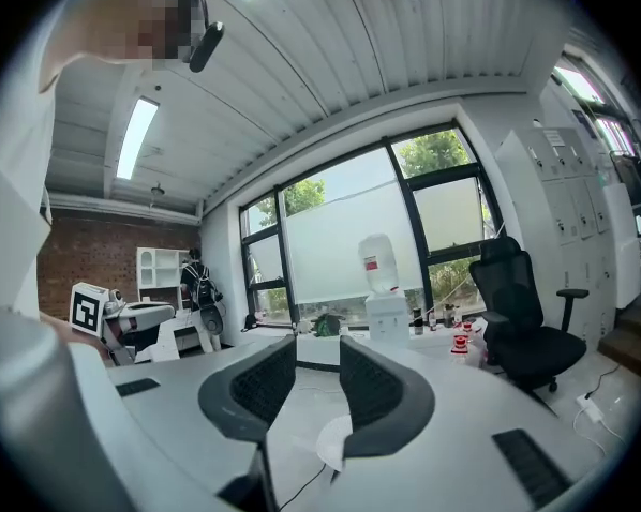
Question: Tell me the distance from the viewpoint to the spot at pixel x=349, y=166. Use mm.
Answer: About 2000 millimetres

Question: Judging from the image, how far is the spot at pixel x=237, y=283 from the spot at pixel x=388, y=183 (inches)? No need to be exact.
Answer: About 105 inches

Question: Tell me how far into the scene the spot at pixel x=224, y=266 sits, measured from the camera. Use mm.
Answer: About 2544 millimetres

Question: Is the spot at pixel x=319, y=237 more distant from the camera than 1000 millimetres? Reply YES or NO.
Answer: YES

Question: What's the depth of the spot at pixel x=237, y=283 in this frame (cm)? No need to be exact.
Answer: About 250 centimetres

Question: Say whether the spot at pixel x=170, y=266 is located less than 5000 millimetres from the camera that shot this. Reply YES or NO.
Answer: YES

